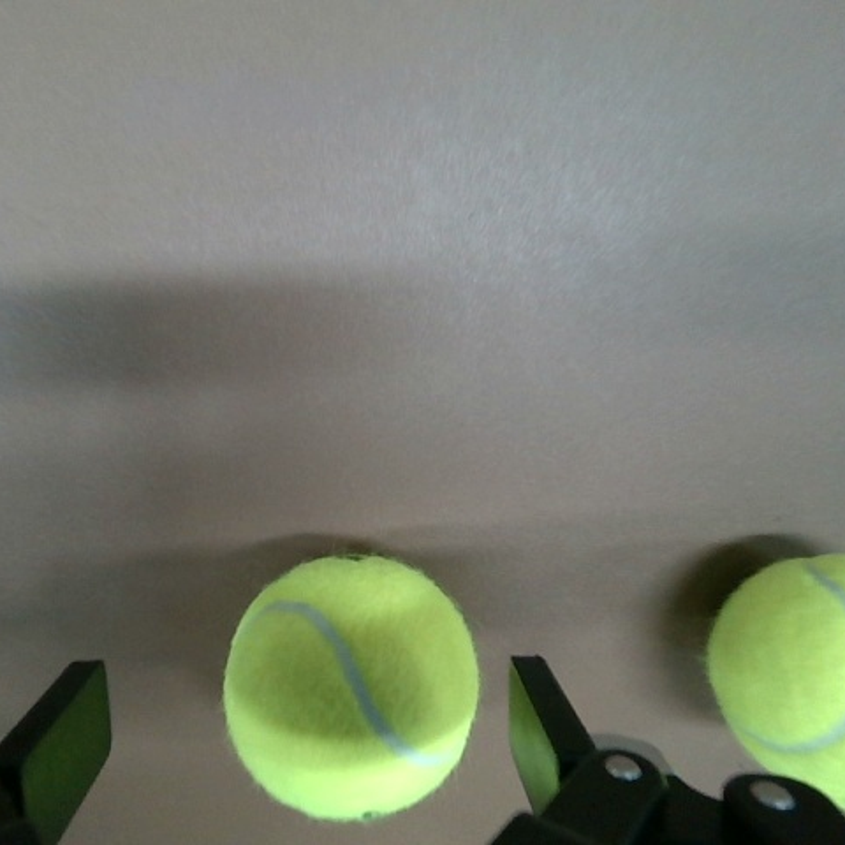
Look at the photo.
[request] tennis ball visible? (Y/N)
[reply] Y.
